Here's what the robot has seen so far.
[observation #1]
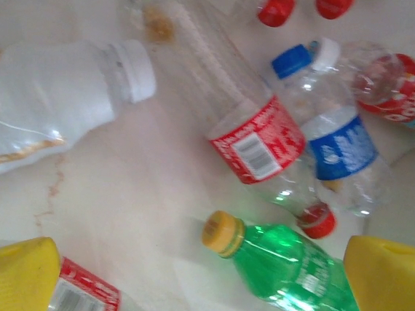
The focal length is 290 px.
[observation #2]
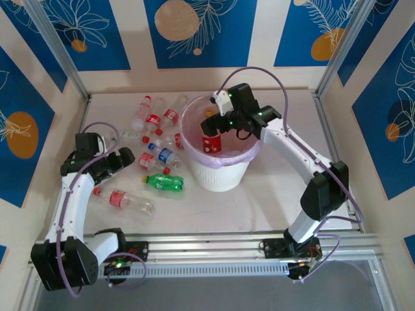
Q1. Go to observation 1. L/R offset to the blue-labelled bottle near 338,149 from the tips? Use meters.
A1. 0.111 m right.

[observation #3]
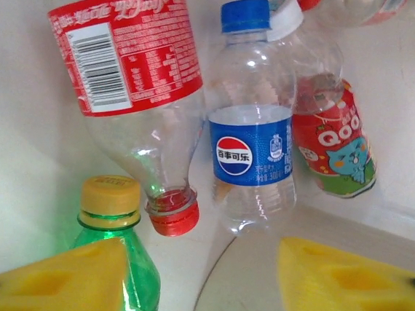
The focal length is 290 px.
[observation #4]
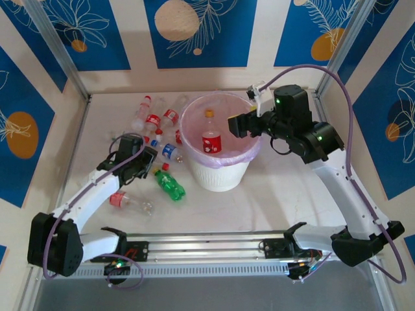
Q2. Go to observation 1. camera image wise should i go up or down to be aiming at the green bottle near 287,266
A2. Down.

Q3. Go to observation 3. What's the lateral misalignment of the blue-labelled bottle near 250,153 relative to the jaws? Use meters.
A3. 0.032 m right.

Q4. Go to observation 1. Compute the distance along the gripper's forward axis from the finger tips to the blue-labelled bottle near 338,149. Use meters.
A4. 0.136 m.

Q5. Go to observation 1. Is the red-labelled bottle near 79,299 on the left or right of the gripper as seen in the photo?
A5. Left.

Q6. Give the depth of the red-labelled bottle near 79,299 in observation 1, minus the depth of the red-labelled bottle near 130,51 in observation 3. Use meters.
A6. 0.054 m.

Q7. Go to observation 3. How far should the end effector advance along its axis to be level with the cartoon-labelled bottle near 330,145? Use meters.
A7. 0.148 m.

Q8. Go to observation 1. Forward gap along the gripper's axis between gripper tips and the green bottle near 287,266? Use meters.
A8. 0.081 m.

